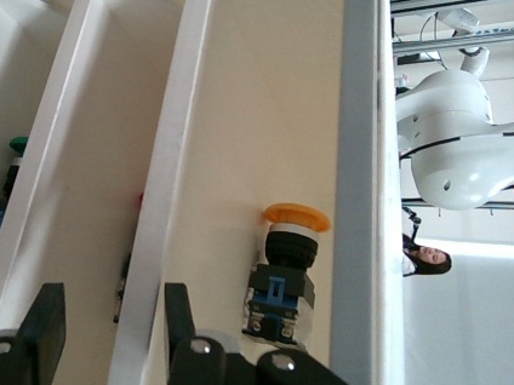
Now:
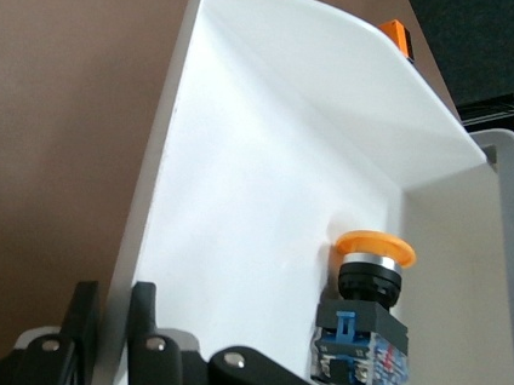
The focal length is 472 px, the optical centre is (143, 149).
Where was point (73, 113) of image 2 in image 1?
out of view
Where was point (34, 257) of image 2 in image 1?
out of view
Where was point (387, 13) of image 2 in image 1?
out of view
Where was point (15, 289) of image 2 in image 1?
out of view
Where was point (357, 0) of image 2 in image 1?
out of view
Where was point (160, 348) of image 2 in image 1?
on the gripper
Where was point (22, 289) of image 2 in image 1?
out of view
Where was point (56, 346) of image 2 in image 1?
on the gripper
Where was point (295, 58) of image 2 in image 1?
out of view
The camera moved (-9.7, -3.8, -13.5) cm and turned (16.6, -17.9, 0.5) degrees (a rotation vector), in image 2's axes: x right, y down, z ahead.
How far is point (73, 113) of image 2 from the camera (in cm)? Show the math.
Same point in image 1: out of view, so can't triangulate
Estimated depth: about 41.9 cm
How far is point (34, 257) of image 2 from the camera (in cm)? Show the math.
Same point in image 1: out of view, so can't triangulate
Estimated depth: about 36.5 cm
